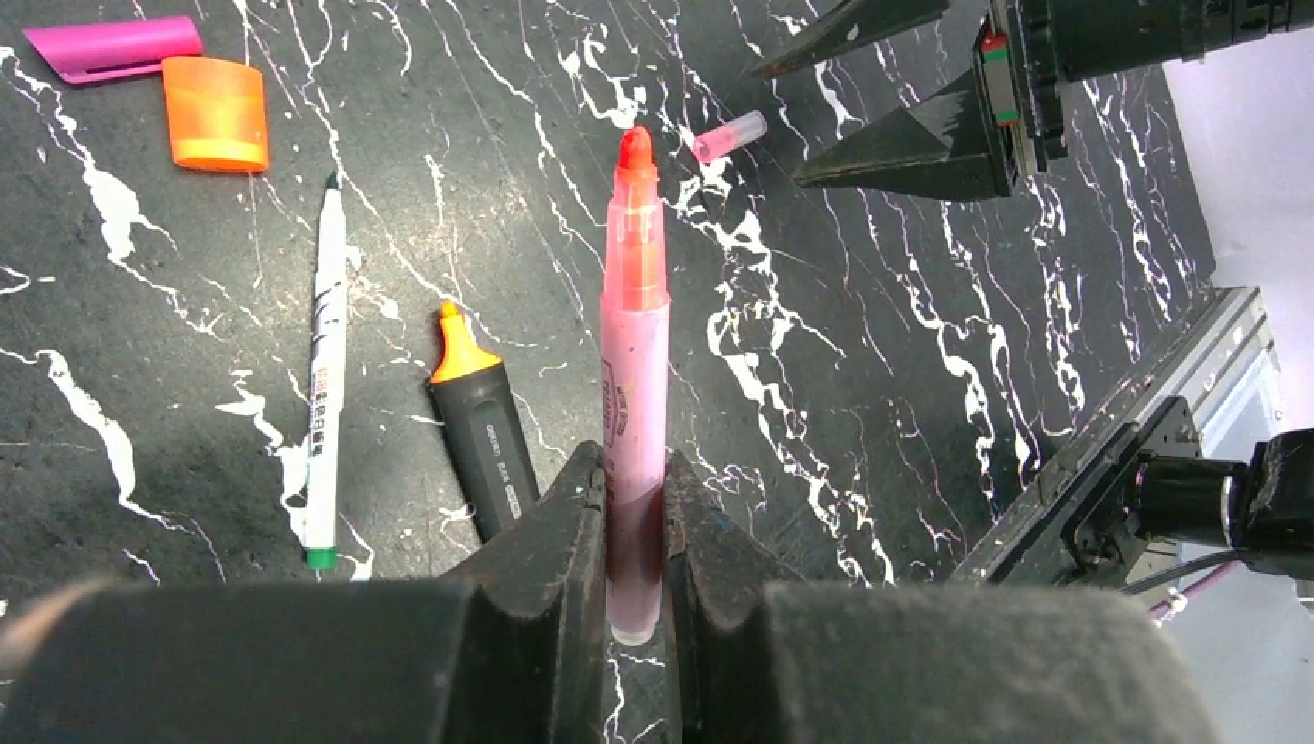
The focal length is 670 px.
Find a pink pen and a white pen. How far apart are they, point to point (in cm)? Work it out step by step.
Pink pen: at (636, 301), depth ≈ 10.4 cm
White pen: at (330, 262), depth ≈ 22.8 cm
Difference in the image plane ≈ 10.9 cm
Depth difference = 22.8 - 10.4 = 12.4 cm
Straight-line distance = √(difference in the image plane² + depth difference²) = √(10.9² + 12.4²) = 16.5 cm
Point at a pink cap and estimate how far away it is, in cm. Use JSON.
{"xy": [98, 53], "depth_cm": 19.5}
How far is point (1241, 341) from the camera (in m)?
0.618
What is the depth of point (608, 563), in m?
0.125
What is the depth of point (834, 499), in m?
0.354
